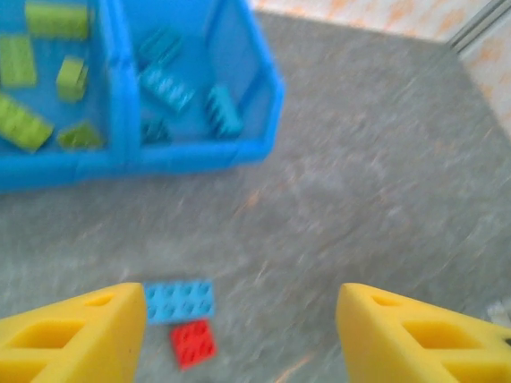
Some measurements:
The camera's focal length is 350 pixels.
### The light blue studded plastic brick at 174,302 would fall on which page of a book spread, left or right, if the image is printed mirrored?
right

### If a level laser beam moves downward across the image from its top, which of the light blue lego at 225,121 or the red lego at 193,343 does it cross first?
the light blue lego

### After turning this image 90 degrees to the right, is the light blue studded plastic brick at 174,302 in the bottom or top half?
top

